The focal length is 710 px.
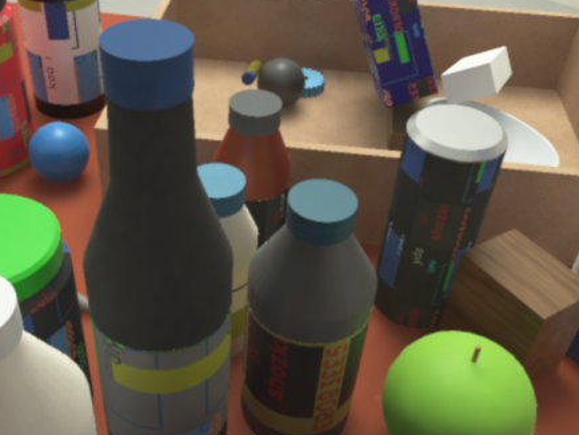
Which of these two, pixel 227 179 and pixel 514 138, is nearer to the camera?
pixel 227 179

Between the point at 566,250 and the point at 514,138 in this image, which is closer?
the point at 566,250

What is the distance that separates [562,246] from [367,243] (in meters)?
0.131

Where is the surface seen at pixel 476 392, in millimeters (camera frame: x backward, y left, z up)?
(-334, -86, -81)

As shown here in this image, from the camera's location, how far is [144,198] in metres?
0.244

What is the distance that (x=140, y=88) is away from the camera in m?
0.219

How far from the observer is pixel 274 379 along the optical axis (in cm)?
34.4

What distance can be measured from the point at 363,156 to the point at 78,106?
10.77 inches

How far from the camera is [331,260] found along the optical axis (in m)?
0.310

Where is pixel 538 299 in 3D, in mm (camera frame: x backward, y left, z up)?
(-384, -130, -43)

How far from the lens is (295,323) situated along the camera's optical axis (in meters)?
0.315

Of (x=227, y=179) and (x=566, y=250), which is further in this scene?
(x=566, y=250)

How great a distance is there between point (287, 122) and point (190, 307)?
0.382m

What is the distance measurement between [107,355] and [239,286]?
11.4cm

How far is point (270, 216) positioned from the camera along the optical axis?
0.429 meters

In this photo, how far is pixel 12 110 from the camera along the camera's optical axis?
0.512 m

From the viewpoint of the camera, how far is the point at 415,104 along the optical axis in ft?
2.018
